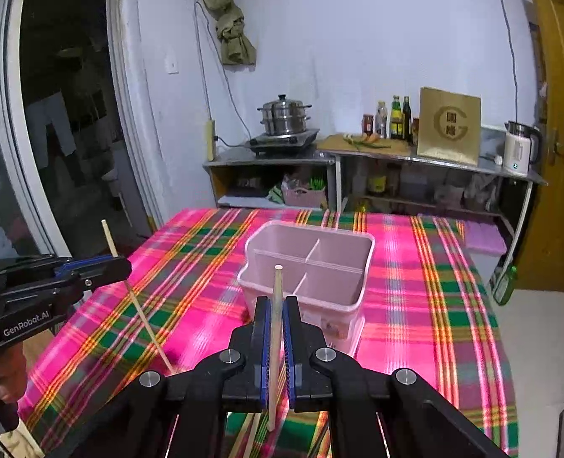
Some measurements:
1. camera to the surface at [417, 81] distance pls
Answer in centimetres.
Around 114.1 cm.
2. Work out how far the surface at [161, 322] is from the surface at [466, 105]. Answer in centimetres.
Around 122.7 cm.
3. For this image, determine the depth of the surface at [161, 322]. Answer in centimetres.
Around 37.5 cm.
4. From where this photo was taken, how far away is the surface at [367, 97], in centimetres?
Around 130.6 cm.
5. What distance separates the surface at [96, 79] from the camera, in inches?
Around 76.8 in.
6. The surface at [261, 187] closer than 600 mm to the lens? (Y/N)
N.
